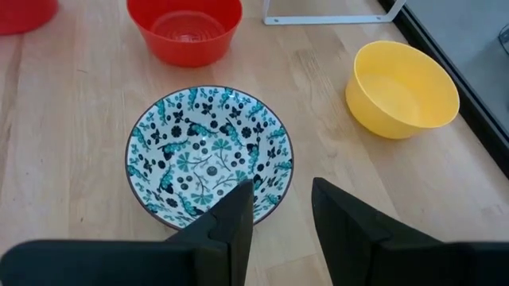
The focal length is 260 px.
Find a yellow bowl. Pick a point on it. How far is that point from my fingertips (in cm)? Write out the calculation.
Where the fingertips would meet: at (280, 189), depth ≈ 10.9 cm
Yellow bowl: at (402, 88), depth ≈ 32.3 cm
Ahead = object depth - fingertip depth = 32.3 - 10.9 = 21.4 cm
Right of the fingertips ≈ 17.4 cm
Down from the fingertips ≈ -9.0 cm
Distance = sqrt(ahead^2 + right^2 + down^2) = sqrt(21.4^2 + 17.4^2 + (-9.0)^2) = 29.0 cm
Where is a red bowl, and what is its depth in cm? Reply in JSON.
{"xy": [184, 28], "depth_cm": 31.8}
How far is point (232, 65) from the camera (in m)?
0.303
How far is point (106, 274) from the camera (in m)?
0.036
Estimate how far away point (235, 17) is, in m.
0.296
